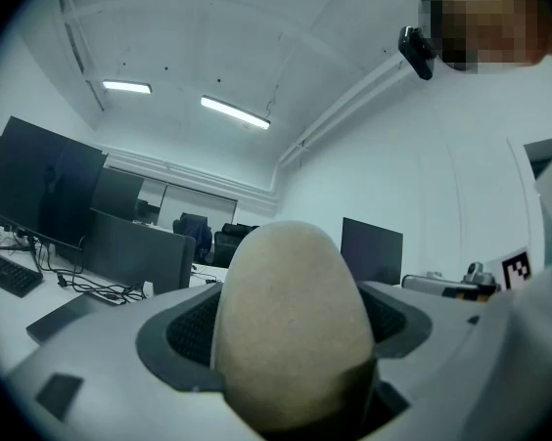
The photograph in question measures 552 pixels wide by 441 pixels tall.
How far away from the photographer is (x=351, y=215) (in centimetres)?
156.4

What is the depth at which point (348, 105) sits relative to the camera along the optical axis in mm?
1442

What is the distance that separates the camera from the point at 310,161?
2.665 metres

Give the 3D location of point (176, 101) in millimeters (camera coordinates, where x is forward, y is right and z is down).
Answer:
(2229, -2139, -2424)

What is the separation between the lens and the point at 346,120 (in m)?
1.880

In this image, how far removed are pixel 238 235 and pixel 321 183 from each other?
155.7cm

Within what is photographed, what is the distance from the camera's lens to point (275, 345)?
75mm

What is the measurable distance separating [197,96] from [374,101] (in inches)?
121.96

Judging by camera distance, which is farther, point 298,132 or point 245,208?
point 245,208

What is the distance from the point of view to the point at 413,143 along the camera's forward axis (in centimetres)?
94.6

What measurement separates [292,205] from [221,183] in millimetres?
1568

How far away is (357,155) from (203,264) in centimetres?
233.6

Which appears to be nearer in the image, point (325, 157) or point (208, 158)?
point (325, 157)

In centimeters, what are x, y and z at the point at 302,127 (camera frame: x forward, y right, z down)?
(262.3, 52.3, -188.9)

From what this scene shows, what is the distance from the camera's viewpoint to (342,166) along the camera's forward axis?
185.6cm

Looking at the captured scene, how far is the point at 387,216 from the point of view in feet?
3.816

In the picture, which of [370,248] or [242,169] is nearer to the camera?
[370,248]

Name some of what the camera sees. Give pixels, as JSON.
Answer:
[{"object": "glasses case", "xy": [294, 330]}]
